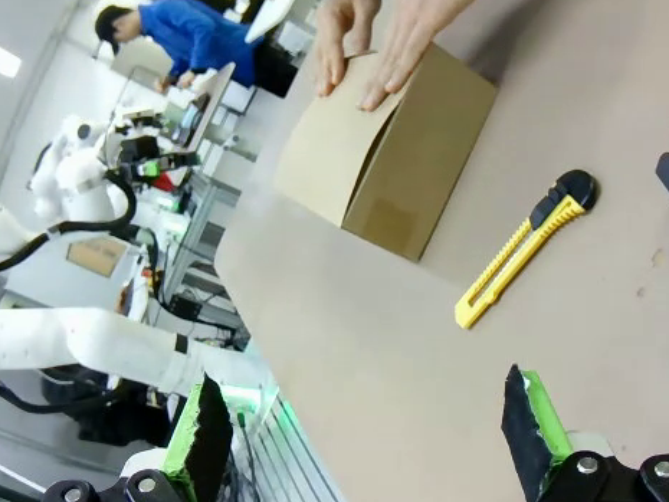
Q: Let me check the distance from pixel (622,322) to the knife located at (525,248).
[1] 49 mm
[2] 97 mm
A: 2
Q: What's the camera depth reading for the knife located at (525,248)?
[1] 679 mm
[2] 354 mm
[3] 1301 mm
A: 2
Q: How far is pixel (419,51) away from pixel (274,193)?
[1] 574 mm
[2] 279 mm
A: 1
